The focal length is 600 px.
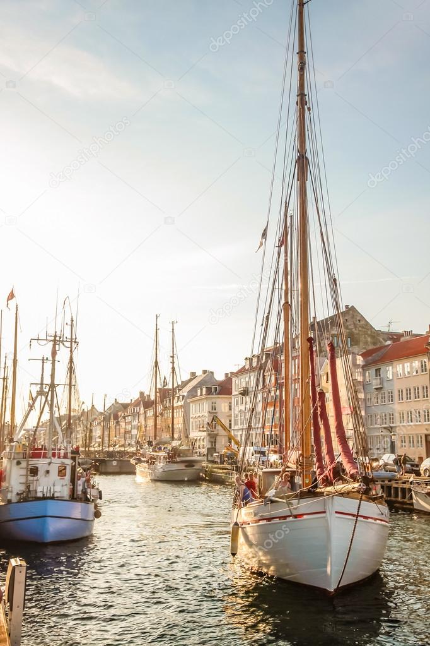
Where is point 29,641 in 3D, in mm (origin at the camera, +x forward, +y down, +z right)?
(15977, 8431, -4917)

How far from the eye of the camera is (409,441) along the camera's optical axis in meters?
68.9

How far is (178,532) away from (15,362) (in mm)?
26714

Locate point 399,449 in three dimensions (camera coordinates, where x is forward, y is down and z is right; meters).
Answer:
(70.50, 14.73, 21.55)

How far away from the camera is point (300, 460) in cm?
2228

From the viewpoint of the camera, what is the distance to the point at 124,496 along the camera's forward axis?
5981 centimetres

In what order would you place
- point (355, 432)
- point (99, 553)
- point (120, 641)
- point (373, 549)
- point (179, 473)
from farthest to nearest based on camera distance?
point (179, 473)
point (99, 553)
point (355, 432)
point (373, 549)
point (120, 641)

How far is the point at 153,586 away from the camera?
2247 cm

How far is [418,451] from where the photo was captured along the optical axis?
66.8m

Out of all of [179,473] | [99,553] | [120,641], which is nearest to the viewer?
[120,641]

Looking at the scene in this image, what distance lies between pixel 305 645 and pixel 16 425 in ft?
208

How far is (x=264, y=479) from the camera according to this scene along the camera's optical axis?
81.6 feet

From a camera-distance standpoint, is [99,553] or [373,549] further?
[99,553]

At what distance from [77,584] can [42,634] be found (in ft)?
20.5

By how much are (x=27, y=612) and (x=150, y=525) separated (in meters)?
21.1

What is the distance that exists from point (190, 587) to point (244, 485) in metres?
4.73

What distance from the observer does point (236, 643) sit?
630 inches

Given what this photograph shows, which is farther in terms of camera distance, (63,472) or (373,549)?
(63,472)

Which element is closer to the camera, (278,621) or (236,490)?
(278,621)

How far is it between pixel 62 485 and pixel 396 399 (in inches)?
1970

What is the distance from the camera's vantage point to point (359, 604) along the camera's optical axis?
18.9 metres

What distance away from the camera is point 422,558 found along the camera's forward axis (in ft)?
88.5

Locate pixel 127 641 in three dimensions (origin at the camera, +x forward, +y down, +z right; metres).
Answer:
(16.17, 8.52, -2.34)
